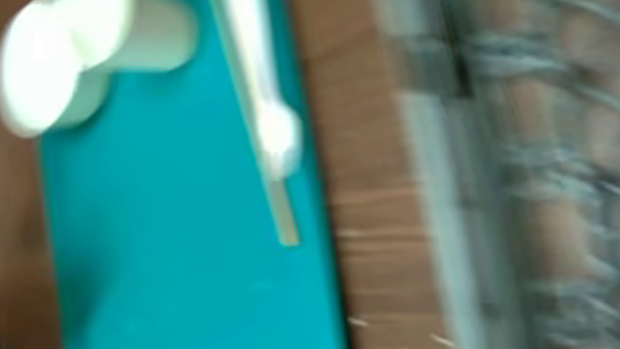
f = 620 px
the spot at x=65, y=218 distance from viewpoint: 23 inches.
range the spot at x=124, y=256 to the spot at x=567, y=81: 15 inches.
farther one between the spot at x=493, y=88 and the spot at x=124, y=256: The spot at x=124, y=256.
